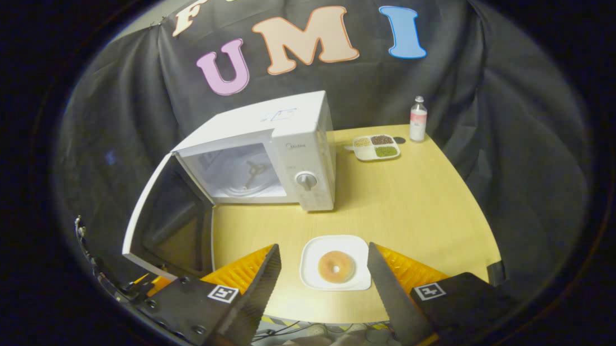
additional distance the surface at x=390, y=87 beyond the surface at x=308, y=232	0.17 m.
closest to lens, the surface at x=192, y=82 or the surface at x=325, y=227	The surface at x=325, y=227.
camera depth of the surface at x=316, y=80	0.61 m.
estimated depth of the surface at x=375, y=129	0.70 m.
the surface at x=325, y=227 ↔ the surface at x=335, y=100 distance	0.55 m.
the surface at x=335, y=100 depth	0.66 m.
